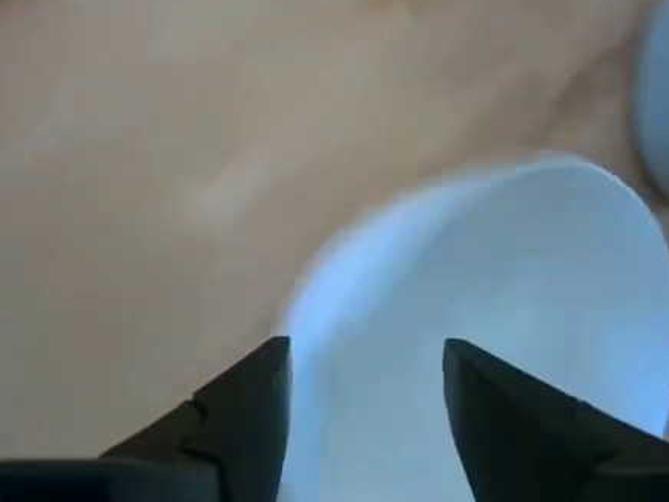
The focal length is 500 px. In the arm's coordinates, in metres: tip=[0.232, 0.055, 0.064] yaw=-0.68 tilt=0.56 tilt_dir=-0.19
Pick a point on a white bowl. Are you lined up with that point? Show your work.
White bowl: at (511, 260)
Going straight down, the gripper lands at: (257, 313)
Gap right in the picture ≈ 0.085 m
Gap up in the picture ≈ 0.016 m
Picture right, in the arm's axes = (cos(yaw), sin(yaw)) = (cos(-0.68), sin(-0.68)) = (0.778, -0.629)
Picture up, in the arm's axes = (-sin(yaw), cos(yaw)) = (0.629, 0.778)
Move = gap right × picture right + gap up × picture up = 0.085 × (0.778, -0.629) + 0.016 × (0.629, 0.778) = (0.076, -0.041) m
Target = tip + move = (0.232, 0.055) + (0.076, -0.041) = (0.308, 0.014) m
Distance to move = √(0.076² + (-0.041)²) = 0.086 m
Lined up (within 0.02 m)? 0.086 ≥ 0.02, so no
